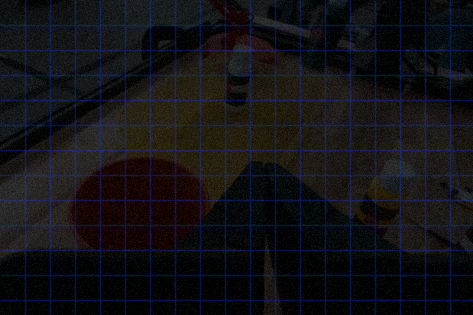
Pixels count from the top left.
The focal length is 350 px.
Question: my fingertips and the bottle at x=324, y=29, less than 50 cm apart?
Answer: yes

